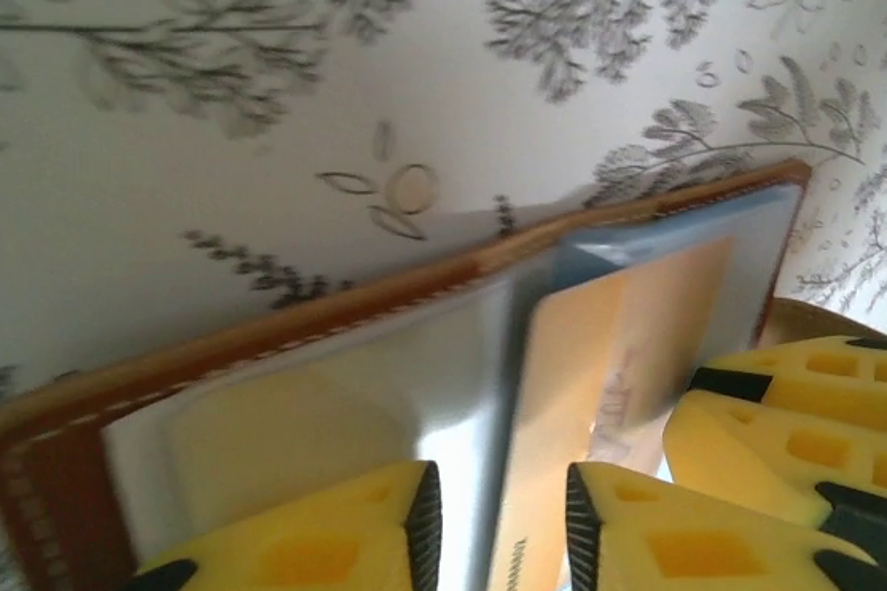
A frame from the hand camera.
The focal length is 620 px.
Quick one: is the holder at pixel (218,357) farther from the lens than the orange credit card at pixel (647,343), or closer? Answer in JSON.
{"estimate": "closer"}
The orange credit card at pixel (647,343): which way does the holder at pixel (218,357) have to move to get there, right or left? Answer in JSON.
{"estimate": "right"}
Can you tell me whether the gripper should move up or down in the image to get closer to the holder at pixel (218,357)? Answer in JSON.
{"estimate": "up"}
